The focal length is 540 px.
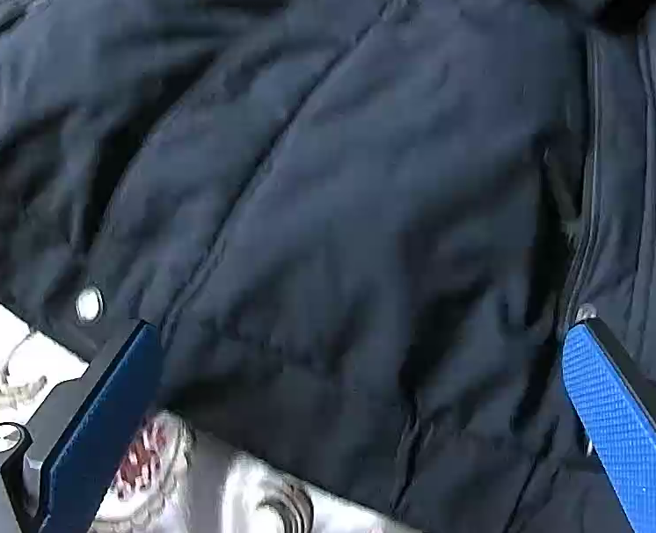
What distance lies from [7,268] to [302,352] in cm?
15.2

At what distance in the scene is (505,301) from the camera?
0.19 metres

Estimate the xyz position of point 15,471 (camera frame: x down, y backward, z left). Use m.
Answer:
(0.035, -0.073, 0.050)

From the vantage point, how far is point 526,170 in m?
0.20

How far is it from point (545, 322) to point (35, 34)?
274mm

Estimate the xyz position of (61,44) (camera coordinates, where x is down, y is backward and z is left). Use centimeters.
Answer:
(-10.6, -23.2, 13.7)

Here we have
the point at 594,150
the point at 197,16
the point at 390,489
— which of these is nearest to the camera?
the point at 390,489

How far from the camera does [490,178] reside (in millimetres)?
199

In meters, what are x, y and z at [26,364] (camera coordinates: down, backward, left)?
(0.049, -0.217, 0.136)

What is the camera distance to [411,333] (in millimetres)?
184

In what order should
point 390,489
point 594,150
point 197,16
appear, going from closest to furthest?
point 390,489 → point 594,150 → point 197,16

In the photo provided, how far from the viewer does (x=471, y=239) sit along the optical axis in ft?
0.63

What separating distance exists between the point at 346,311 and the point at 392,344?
20 mm

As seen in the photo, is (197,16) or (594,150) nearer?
(594,150)

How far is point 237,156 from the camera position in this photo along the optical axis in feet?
0.71

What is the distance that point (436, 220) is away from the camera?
0.19 metres

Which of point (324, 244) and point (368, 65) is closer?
point (324, 244)

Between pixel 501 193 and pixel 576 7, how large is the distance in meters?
0.13

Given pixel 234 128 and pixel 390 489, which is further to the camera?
pixel 234 128

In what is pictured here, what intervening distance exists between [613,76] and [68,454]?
0.887ft

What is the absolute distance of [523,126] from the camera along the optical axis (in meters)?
0.21

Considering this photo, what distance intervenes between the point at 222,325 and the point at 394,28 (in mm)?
169

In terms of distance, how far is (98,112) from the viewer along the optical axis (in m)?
0.22
